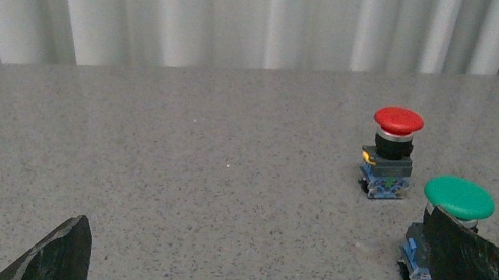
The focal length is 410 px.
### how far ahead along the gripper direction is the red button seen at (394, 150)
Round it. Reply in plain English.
About 21 centimeters.

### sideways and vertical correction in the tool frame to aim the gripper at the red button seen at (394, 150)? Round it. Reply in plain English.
It's 14 centimeters right and 11 centimeters down.

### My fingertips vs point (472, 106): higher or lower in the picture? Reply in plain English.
The fingertips are lower in the picture.

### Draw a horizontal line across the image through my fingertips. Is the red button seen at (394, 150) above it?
Yes.

